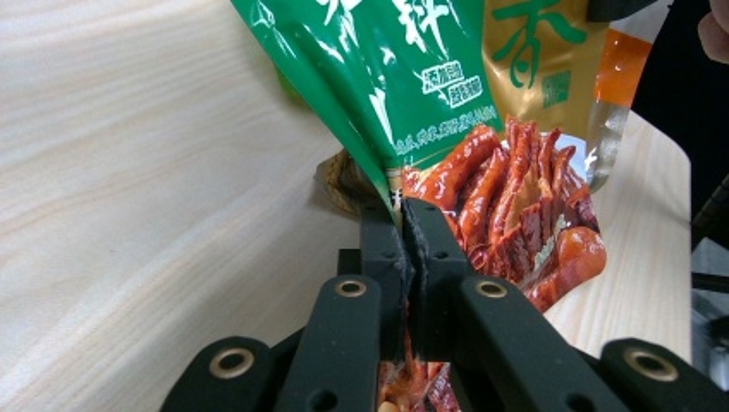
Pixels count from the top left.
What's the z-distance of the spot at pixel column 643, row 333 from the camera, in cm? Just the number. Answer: 20.0
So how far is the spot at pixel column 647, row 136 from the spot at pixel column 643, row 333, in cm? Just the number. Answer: 22.0
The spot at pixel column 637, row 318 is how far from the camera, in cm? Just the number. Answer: 20.4
